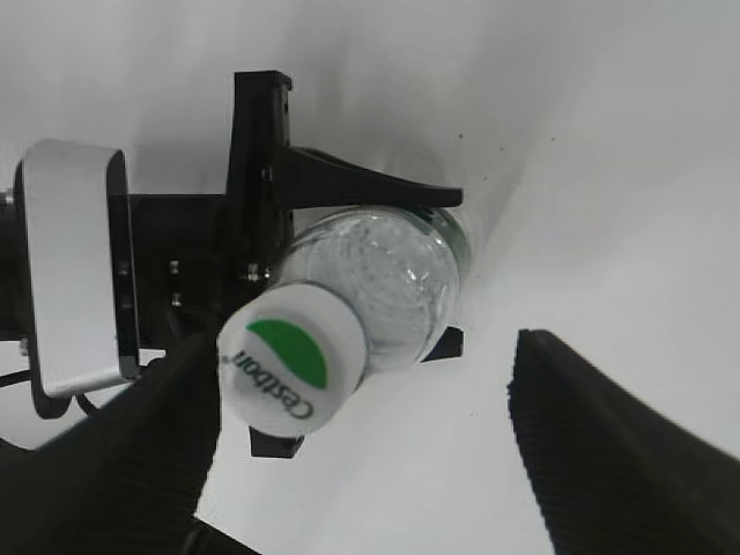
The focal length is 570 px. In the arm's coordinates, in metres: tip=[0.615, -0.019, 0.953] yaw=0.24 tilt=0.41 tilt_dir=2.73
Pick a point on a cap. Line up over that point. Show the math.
Cap: at (289, 360)
Going straight down, the gripper lands at: (403, 330)
Offset right in the picture ≈ -0.014 m
Offset up in the picture ≈ 0.005 m (measured parallel to the ground, though from here the point appears below the landing spot)
Picture right, in the arm's axes = (cos(yaw), sin(yaw)) = (cos(0.24), sin(0.24)) = (0.971, 0.238)
Picture up, in the arm's axes = (-sin(yaw), cos(yaw)) = (-0.238, 0.971)
Move = offset right × picture right + offset up × picture up = -0.014 × (0.971, 0.238) + 0.005 × (-0.238, 0.971) = (-0.015, 0.002) m
Goal = tip + move = (0.615, -0.019) + (-0.015, 0.002) = (0.600, -0.017) m
Length of the move = √((-0.015)² + 0.002²) = 0.015 m
Lined up to begin with (within 0.02 m)? 0.015 < 0.02, so yes
